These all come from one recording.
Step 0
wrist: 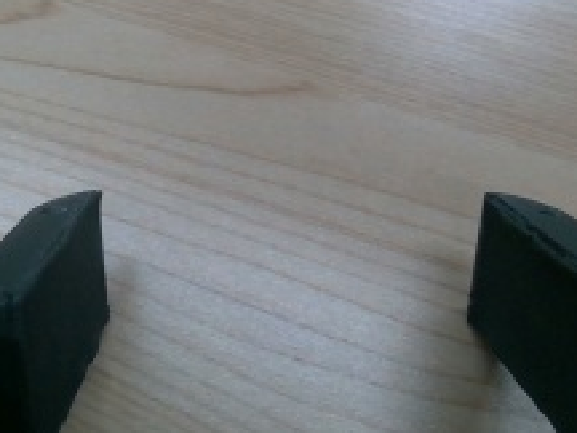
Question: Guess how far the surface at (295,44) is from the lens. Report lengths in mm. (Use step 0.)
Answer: 134 millimeters.

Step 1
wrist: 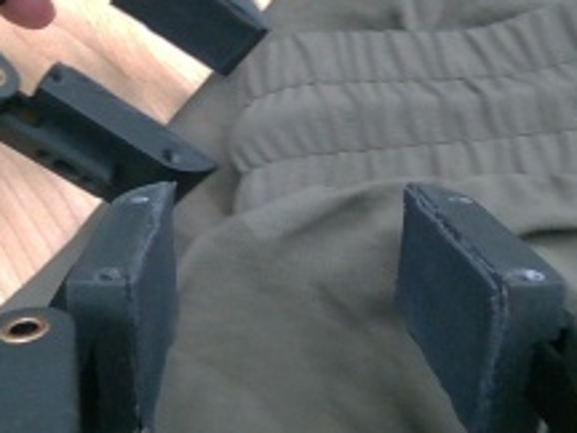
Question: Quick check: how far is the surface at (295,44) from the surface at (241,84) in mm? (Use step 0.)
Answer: 17 millimeters.

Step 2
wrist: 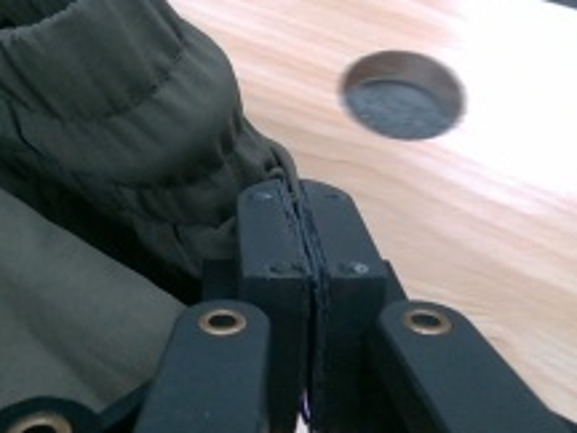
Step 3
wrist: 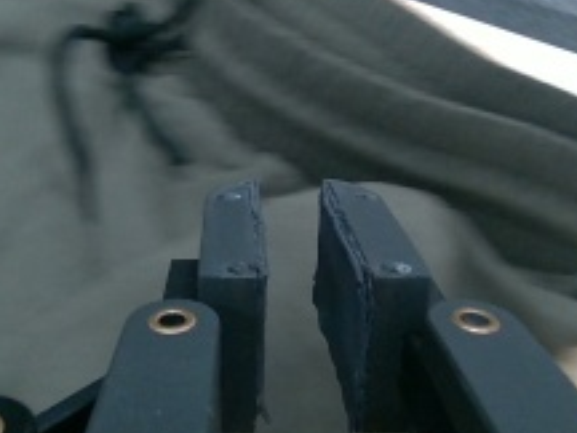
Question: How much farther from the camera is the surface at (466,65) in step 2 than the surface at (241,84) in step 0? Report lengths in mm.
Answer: 120 millimeters.

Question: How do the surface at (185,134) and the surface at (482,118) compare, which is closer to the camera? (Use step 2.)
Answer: The surface at (185,134).

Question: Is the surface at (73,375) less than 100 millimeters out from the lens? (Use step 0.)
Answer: Yep.

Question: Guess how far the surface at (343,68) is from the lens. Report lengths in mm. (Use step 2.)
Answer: 247 millimeters.

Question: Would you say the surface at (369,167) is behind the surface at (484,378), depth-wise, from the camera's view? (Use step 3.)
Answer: Yep.

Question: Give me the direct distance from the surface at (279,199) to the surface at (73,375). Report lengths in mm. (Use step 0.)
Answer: 55 millimeters.

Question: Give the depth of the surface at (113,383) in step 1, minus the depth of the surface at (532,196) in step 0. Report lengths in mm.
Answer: -52 millimeters.

